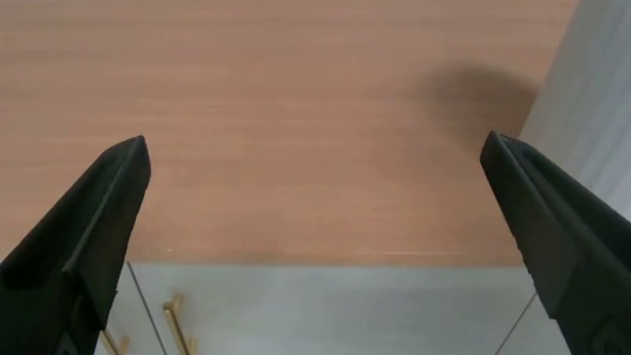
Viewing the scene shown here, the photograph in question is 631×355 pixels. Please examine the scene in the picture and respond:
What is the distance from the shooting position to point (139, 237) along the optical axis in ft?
1.155

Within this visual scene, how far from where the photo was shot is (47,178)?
401mm

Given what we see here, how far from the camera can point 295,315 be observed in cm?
43.1

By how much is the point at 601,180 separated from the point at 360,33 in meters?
0.402

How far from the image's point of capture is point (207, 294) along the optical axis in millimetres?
390

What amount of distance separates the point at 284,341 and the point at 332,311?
82mm

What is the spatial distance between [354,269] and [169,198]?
17.2cm

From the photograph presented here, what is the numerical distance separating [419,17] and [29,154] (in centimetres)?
57.8

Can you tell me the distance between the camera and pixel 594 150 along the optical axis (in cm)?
33.7

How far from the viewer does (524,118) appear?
50.1cm

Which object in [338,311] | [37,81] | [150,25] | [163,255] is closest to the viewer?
[163,255]

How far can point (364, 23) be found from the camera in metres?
0.681

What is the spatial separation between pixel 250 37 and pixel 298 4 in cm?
14.6

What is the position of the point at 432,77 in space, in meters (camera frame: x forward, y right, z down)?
(0.563, 0.145, -0.126)

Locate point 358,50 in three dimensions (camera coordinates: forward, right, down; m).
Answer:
(0.612, 0.058, -0.176)

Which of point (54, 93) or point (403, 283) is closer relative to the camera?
point (403, 283)

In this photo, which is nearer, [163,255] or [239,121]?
[163,255]

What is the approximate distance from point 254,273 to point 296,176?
100 mm

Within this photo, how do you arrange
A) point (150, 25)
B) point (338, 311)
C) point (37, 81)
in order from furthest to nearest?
point (150, 25) → point (37, 81) → point (338, 311)

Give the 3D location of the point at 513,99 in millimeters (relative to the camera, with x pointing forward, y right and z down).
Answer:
(530, 230, -92)

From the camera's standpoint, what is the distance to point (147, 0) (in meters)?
0.733

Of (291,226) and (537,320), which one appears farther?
(537,320)

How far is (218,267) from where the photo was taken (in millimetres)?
360
